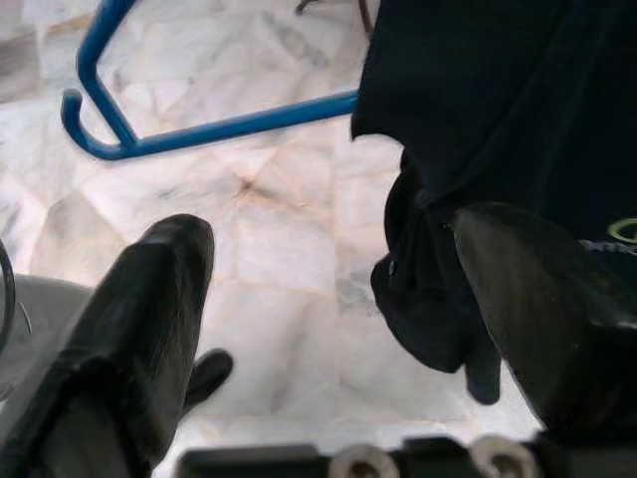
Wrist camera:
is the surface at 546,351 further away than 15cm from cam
No
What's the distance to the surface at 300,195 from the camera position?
Approx. 100.8cm
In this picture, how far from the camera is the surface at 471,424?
Approx. 74.8cm
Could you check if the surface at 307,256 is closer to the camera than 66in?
Yes
